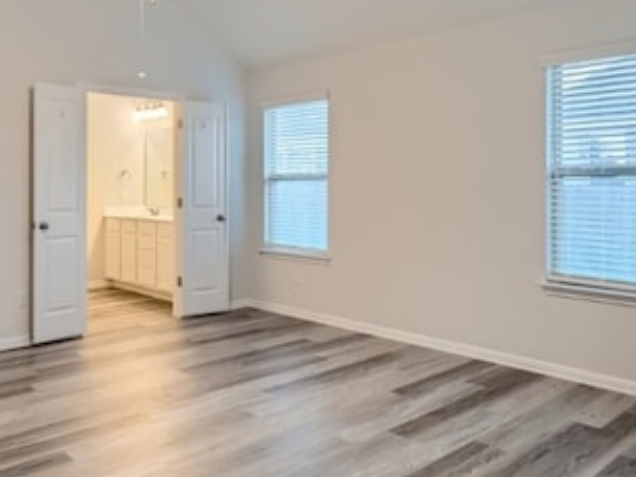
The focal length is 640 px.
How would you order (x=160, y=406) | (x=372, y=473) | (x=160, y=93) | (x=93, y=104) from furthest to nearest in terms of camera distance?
(x=93, y=104)
(x=160, y=93)
(x=160, y=406)
(x=372, y=473)

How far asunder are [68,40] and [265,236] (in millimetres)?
2677

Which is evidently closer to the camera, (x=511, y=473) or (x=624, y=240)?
(x=511, y=473)

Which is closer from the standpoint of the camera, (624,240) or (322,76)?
(624,240)

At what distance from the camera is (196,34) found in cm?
606

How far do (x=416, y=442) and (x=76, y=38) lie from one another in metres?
4.13

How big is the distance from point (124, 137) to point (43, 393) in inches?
181

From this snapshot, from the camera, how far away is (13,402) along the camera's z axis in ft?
12.7

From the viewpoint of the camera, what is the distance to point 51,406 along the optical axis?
12.5 ft

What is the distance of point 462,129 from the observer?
191 inches

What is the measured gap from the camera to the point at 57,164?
515 cm

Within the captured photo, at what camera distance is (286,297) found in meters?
6.45

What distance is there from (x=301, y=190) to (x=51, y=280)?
2417 millimetres

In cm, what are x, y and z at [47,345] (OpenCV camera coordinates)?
(-217, 84, 517)

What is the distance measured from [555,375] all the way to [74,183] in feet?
12.9

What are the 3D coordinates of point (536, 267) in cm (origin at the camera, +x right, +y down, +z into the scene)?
(149, 18, 454)

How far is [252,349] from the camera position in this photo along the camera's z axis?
5102 millimetres

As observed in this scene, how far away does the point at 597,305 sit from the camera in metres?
4.27

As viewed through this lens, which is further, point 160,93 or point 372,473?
point 160,93

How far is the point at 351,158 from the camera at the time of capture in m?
5.71

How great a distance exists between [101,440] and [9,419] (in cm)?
66

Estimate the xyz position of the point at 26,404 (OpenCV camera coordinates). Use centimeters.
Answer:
(-172, 96, 383)

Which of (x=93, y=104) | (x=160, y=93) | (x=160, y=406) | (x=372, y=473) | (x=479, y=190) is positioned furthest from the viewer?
(x=93, y=104)
